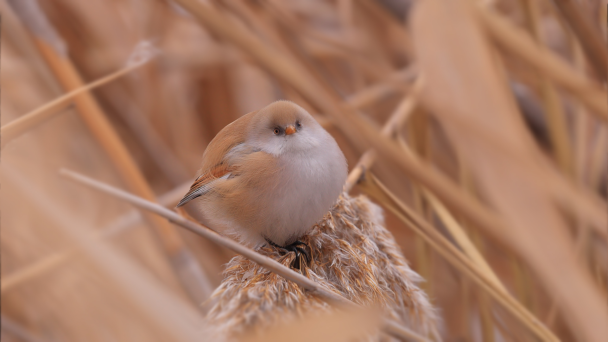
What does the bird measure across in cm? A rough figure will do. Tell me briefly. Measured across, the bird comes to 7 cm.
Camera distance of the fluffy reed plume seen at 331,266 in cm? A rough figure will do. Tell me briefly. Along the camera's viewing axis, the fluffy reed plume seen at 331,266 is 27 cm out.
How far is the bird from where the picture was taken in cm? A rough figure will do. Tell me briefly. From the viewpoint of this photo, the bird is 29 cm away.
